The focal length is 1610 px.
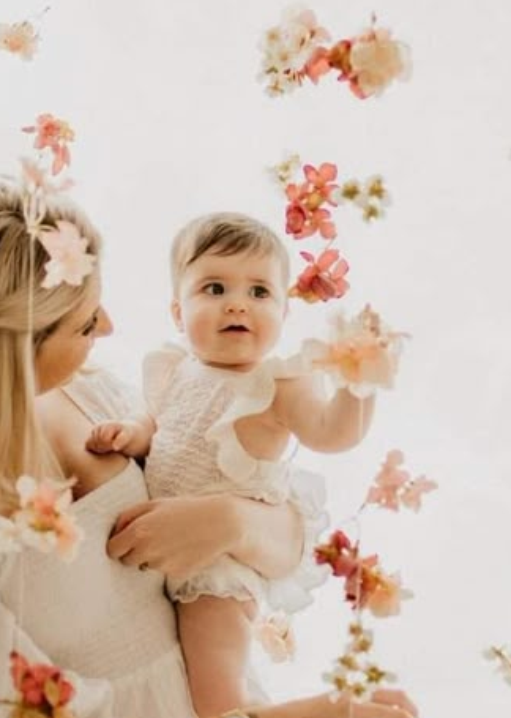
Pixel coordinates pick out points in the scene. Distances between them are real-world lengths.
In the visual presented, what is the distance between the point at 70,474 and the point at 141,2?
0.60 m

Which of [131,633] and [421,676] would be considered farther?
[421,676]

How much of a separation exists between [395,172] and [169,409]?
18.3 inches

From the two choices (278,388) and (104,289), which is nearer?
(278,388)

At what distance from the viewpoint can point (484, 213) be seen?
75.4 inches

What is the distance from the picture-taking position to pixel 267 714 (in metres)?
1.40

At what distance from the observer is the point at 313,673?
189 centimetres

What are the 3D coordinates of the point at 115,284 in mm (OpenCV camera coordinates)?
(-160, -84, 1852)

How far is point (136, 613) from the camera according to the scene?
1.51 metres

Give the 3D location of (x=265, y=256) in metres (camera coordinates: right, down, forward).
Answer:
(0.01, -0.10, 1.57)

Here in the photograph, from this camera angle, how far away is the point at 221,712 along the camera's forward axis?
1494 mm

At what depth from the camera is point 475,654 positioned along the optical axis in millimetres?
1945

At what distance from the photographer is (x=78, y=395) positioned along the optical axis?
160cm

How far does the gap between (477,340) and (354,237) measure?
0.62 feet

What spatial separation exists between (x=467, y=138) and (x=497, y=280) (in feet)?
0.55

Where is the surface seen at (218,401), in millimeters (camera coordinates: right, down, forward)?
(-36, 41, 1565)

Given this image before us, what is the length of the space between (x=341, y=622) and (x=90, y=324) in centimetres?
60

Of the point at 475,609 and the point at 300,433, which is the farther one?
the point at 475,609

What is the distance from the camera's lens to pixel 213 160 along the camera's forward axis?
1.86 m

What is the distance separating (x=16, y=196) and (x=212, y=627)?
44 cm

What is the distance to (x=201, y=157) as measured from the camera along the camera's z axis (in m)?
1.86
